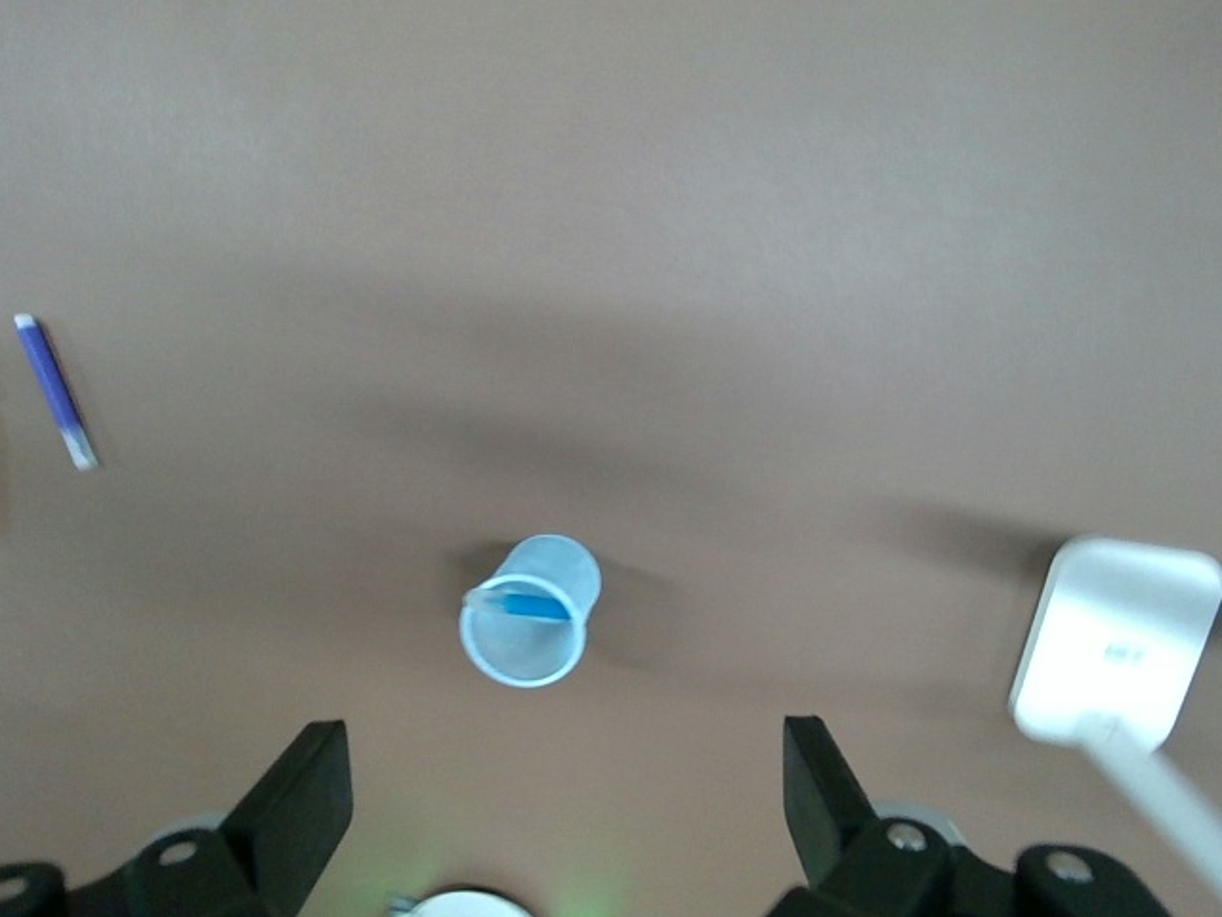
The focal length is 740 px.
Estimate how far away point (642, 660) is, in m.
0.635
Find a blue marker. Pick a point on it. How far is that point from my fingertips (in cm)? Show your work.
Where the fingertips would meet: at (566, 730), depth ≈ 16.4 cm
Blue marker: at (35, 342), depth ≈ 61.7 cm
Forward = object depth - fingertip depth = 61.7 - 16.4 = 45.3 cm
Right of the fingertips ≈ -47.9 cm
Down from the fingertips ≈ -16.0 cm
Distance = √(forward² + right² + down²) = √(45.3² + (-47.9)² + (-16.0)²) = 67.8 cm
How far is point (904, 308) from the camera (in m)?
0.538
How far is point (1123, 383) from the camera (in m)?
0.533
